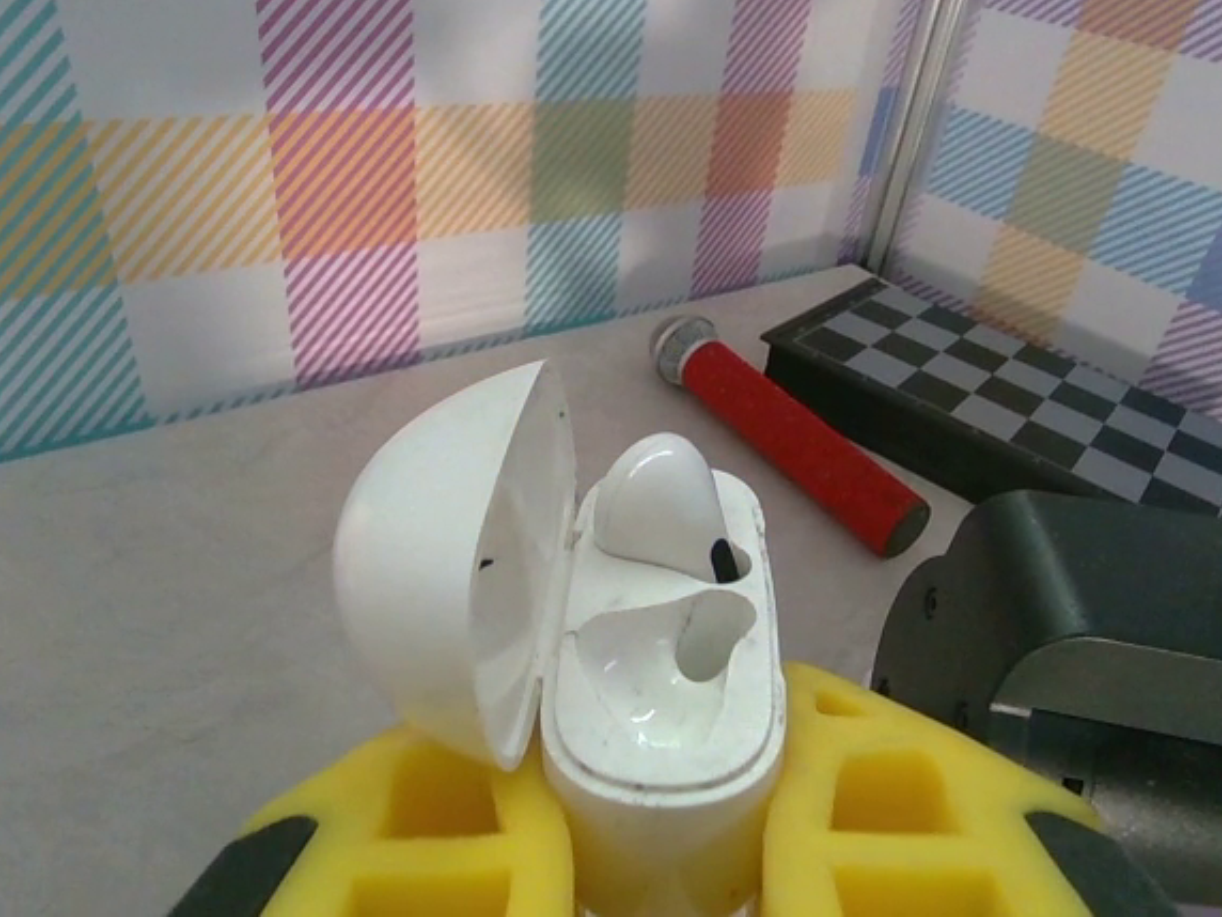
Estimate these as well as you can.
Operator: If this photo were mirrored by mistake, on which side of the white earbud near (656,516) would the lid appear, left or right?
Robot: right
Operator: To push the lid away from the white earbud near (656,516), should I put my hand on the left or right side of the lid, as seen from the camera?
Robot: right
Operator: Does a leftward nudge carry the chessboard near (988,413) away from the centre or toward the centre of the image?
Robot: toward the centre
